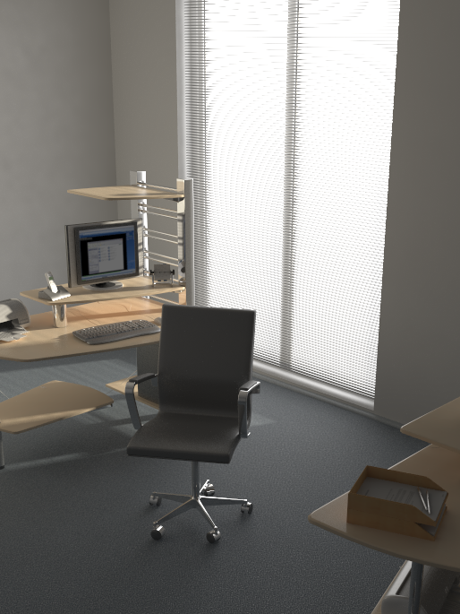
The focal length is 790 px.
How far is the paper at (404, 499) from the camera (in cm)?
277.5
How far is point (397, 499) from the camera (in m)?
2.74
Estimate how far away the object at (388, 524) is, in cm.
278.8
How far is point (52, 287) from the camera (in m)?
4.64
